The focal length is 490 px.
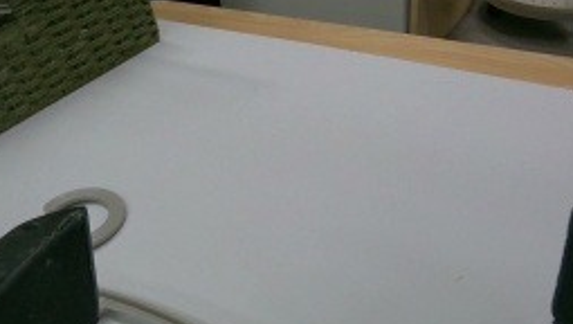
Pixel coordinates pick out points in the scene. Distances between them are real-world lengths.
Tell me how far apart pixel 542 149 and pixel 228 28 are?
0.387 metres

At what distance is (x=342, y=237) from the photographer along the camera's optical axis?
296mm

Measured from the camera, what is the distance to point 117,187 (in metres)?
0.361

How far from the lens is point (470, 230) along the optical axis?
0.942 ft

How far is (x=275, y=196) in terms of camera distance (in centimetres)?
33.2

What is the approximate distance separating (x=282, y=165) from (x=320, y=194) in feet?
0.146

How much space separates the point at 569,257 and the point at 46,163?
1.318ft

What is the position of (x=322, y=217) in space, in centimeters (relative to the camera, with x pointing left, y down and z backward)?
(-2.3, 3.5, -31.1)

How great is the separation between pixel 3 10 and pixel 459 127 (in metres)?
0.394

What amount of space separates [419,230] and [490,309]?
0.063 metres

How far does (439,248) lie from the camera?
280mm

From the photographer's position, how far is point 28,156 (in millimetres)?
412

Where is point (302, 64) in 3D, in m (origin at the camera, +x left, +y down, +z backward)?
(-0.015, -0.094, -0.483)

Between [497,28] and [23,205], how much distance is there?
1802 mm

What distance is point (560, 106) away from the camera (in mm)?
374

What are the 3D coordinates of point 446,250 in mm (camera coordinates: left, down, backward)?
(-91, 51, -278)

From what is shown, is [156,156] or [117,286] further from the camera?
[156,156]

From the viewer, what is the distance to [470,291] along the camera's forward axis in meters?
0.254

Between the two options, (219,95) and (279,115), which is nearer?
(279,115)

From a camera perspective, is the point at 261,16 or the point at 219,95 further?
the point at 261,16

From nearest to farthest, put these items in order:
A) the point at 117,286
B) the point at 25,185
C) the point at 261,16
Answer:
the point at 117,286 < the point at 25,185 < the point at 261,16

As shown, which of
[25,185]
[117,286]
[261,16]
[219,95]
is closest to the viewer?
[117,286]

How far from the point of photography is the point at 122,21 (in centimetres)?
52.4
